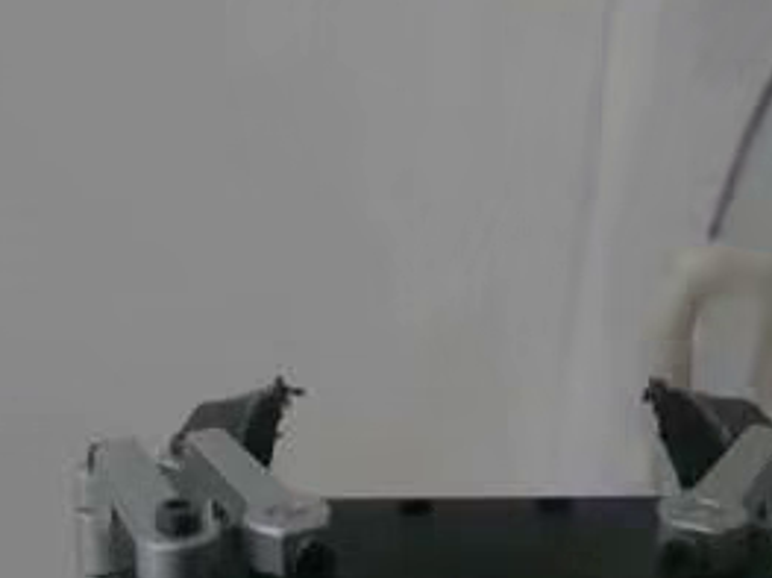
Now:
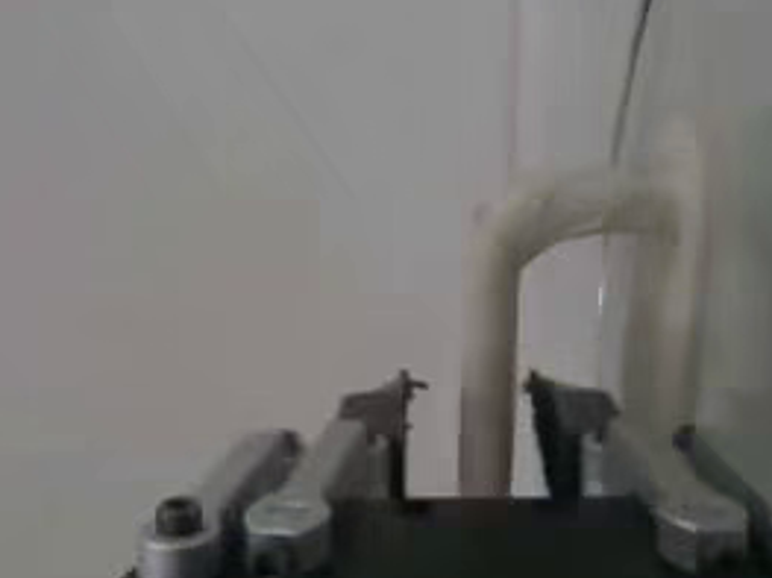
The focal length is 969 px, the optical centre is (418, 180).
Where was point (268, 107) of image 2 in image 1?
[376, 132]
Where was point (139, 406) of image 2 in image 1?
[231, 382]
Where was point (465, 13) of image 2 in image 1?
[556, 71]
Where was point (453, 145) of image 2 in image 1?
[532, 185]
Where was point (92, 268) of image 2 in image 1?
[206, 256]
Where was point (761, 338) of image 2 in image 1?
out of view
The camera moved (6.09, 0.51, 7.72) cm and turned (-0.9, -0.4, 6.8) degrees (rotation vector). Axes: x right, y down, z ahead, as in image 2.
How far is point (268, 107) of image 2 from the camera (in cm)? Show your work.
Same point in image 1: (376, 132)
Lens distortion: small
With the camera's turn undone = (376, 132) rotated by (0.9, 0.4, -6.8) degrees = (376, 122)
Shift in x = 376 − 268 = 108 px
Pixels from centre = 376 − 418 = -42 px
Depth = (focal length × move right − pixels from centre × move ahead) / shift = (969 × 6.09 − (-42) × 7.72) / 108 = (5901.21 − (-324.24)) / 108 = 6225.45 / 108 = 57.6 cm
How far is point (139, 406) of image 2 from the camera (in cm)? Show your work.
Same point in image 1: (231, 382)
Lens distortion: small
With the camera's turn undone = (231, 382) rotated by (0.9, 0.4, -6.8) degrees = (263, 386)
Shift in x = 263 − 139 = 124 px
Pixels from centre = 263 − 418 = -155 px
Depth = (focal length × move right − pixels from centre × move ahead) / shift = (969 × 6.09 − (-155) × 7.72) / 124 = (5901.21 − (-1196.6)) / 124 = 7097.81 / 124 = 57.2 cm
